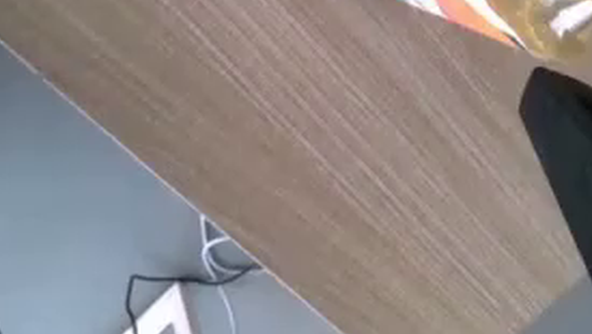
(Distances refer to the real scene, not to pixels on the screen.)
**how far apart pixel <487, 63> and pixel <121, 46>
Reply in plain English.**
Roughly 192 mm in a straight line.

**Say the depth of pixel <487, 63>. Reply in plain English.**
386 mm.

**pixel <369, 279> vs pixel <121, 46>, which is further away
Reply in plain English.**
My answer is pixel <369, 279>.

**how far is pixel <369, 279> from pixel <298, 210> in real life
Reply in plain English.**
66 mm or so.

**I want to know how far pixel <48, 259> is from the camera. Reply in plain English.**
Pixel <48, 259> sits about 1193 mm away.

**Determine whether pixel <343, 121> is located at a distance greater than 900 mm from the camera. Reply YES or NO.**
NO

**Compute the norm of the vector from pixel <257, 154> to pixel <48, 259>. Reply in plain English.**
About 940 mm.

